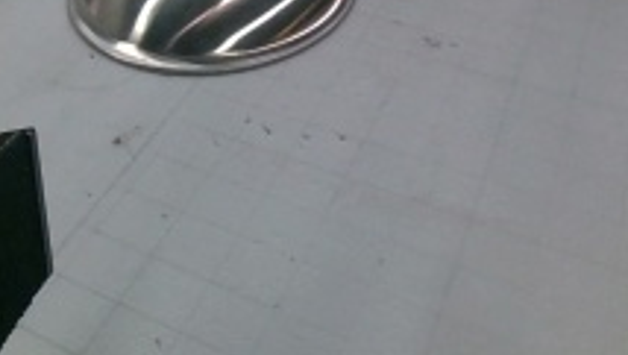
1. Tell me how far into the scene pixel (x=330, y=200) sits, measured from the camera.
9.2 in.
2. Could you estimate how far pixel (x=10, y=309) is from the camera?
3.3 in.
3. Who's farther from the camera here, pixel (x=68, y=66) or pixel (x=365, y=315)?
Pixel (x=68, y=66).
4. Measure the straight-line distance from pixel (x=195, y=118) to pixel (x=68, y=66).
2.8 in.
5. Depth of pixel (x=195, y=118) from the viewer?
10.2 in.
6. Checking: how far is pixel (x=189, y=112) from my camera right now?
10.3 in.
